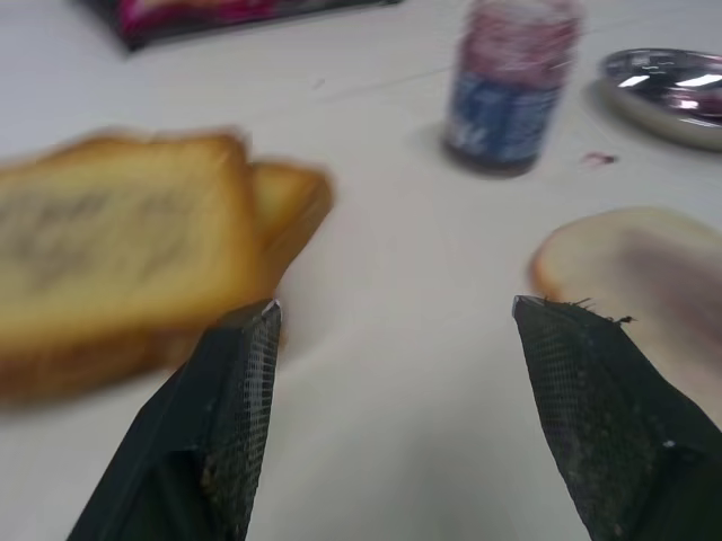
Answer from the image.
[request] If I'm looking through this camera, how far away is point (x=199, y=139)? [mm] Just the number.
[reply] 187
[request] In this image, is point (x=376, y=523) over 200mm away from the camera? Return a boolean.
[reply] False
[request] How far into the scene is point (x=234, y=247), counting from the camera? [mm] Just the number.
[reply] 143
